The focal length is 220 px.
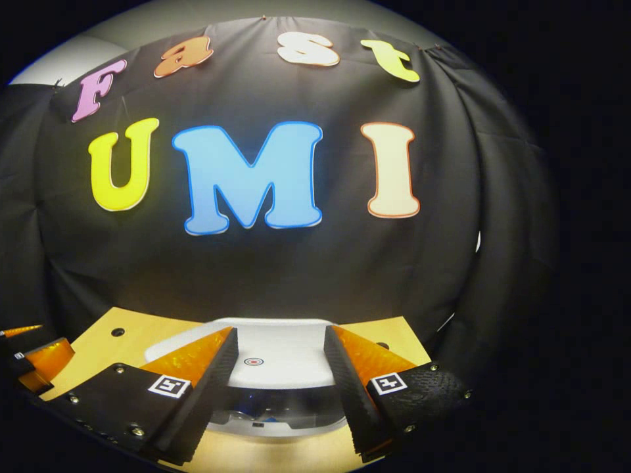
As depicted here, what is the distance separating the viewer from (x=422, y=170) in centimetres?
53.5

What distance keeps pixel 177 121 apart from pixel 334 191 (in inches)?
17.51

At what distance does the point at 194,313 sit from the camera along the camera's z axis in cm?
52.8

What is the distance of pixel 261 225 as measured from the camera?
0.483 metres

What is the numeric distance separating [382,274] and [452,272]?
320 millimetres

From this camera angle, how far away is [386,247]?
58.0cm

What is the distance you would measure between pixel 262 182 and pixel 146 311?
622mm

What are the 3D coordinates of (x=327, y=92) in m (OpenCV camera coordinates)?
(0.051, -0.417, 0.420)

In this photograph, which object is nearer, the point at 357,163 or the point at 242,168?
the point at 242,168

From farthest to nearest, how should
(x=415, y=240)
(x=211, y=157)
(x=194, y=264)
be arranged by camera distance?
(x=415, y=240) > (x=194, y=264) > (x=211, y=157)

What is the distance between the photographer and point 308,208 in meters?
0.493

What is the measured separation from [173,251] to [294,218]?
333 mm

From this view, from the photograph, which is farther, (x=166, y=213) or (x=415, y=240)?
(x=415, y=240)

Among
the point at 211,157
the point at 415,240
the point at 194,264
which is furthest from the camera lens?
the point at 415,240

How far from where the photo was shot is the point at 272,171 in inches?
17.48

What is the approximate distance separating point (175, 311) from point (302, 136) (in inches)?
26.58

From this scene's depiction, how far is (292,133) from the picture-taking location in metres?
0.430

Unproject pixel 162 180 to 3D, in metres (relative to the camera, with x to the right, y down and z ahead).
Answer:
(-0.366, -0.160, 0.396)

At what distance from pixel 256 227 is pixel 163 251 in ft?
0.882

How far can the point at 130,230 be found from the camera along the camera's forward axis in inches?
16.10

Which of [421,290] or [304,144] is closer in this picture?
[304,144]

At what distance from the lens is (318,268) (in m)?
0.555

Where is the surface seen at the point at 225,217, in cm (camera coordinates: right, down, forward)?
(-20.7, -5.2, 45.3)
